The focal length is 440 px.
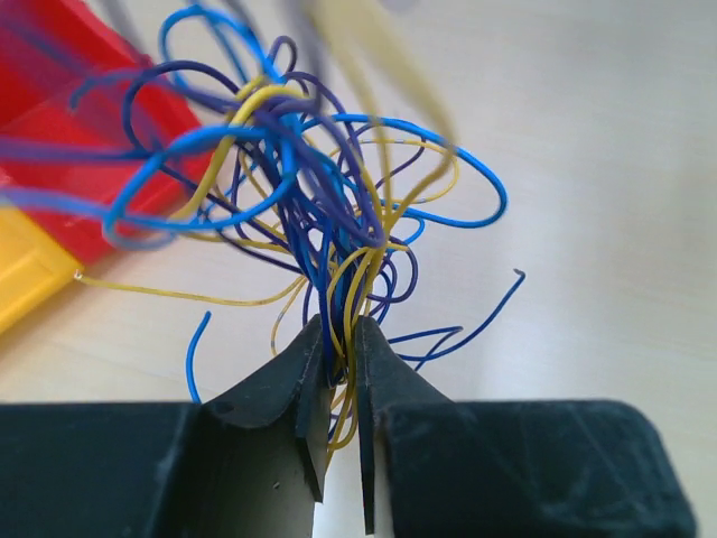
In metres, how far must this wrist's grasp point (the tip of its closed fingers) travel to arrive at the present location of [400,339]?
0.16

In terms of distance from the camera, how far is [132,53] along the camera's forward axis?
0.936 feet

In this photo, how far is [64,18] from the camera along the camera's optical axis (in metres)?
0.32

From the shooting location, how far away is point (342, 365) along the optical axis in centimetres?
12.9

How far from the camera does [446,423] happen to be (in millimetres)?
33

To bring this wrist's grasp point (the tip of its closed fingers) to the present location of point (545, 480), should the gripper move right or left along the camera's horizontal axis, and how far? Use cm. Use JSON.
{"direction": "right", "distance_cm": 1.9}

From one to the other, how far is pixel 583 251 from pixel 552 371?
9.4 cm

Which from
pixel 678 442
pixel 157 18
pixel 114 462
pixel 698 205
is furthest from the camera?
pixel 157 18

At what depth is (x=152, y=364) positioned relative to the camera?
11.55 inches

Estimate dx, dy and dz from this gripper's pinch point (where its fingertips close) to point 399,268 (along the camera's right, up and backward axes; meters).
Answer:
(0.033, 0.021, -0.168)

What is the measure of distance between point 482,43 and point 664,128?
0.557 ft

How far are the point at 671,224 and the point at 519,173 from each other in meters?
0.12

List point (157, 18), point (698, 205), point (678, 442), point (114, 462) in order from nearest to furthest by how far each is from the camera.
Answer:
1. point (114, 462)
2. point (678, 442)
3. point (698, 205)
4. point (157, 18)

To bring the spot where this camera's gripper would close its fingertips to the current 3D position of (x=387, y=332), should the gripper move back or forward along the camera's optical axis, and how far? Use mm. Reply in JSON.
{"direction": "forward", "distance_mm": 152}

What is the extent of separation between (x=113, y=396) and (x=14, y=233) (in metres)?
0.12

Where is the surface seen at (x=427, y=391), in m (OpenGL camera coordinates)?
(0.012, -0.022, -0.082)

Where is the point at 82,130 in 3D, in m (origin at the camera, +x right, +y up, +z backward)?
(-0.226, 0.117, -0.351)

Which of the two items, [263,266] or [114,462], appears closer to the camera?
[114,462]

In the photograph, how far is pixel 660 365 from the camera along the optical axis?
0.29 metres

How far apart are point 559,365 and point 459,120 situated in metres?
0.21

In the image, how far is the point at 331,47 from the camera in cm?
38.5

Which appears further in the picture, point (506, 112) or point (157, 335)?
point (506, 112)

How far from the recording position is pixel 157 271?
315 millimetres

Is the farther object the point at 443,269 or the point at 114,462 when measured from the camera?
the point at 443,269

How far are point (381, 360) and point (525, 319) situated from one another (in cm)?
23.4

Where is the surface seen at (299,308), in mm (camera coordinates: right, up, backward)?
(-43, -23, -308)

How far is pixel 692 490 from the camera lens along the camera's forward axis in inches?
10.64
